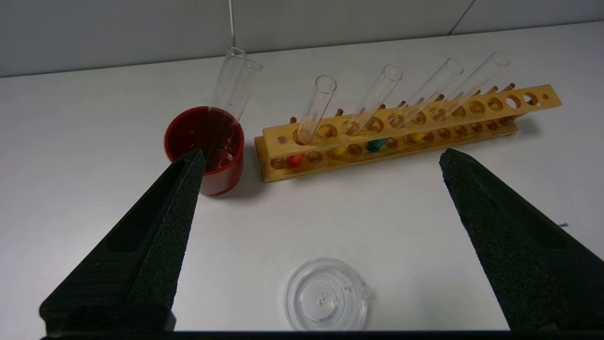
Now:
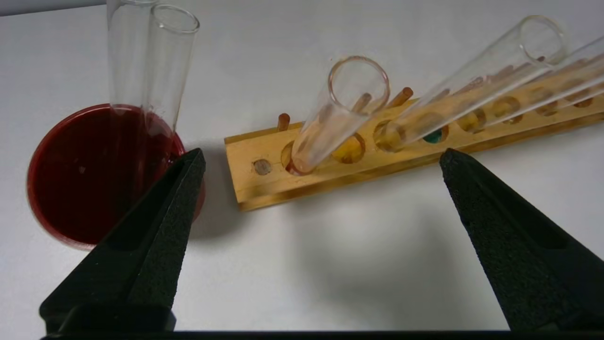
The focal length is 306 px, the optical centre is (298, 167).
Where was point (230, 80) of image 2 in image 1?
[257, 106]
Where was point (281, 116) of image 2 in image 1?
[291, 118]
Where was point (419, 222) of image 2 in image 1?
[377, 194]
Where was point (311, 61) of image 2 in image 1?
[307, 96]
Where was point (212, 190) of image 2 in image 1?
[245, 169]
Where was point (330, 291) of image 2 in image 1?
[320, 233]
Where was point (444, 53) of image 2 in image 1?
[392, 93]
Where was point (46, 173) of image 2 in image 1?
[172, 139]
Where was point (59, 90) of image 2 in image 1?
[153, 109]
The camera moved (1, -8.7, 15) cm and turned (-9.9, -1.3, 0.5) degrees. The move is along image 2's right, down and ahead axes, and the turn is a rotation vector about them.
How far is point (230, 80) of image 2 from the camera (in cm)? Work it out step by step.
Match in image 1: (257, 106)
Lens distortion: small
Without the rotation = (257, 106) rotated by (9.9, 1.3, -0.5) degrees = (261, 49)
Shift in x = 261 − 230 = 31 px
Pixels from centre = 261 − 298 = -37 px
Depth = (focal length × move right − pixels from centre × move ahead) / shift = (306 × 1 − (-37) × 15) / 31 = (306 − (-555)) / 31 = 861 / 31 = 27.8 cm
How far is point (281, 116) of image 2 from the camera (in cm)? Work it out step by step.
Match in image 1: (291, 118)
Lens distortion: small
Without the rotation = (291, 118) rotated by (9.9, 1.3, -0.5) degrees = (297, 62)
Shift in y = 62 − 116 = -54 px
Pixels from centre = 62 − 167 = -105 px
Depth = (focal length × move down − pixels from centre × move ahead) / shift = (306 × (-8.7) − (-105) × 15) / (-54) = (-2662.2 − (-1575)) / (-54) = -1087.2 / (-54) = 20.1 cm
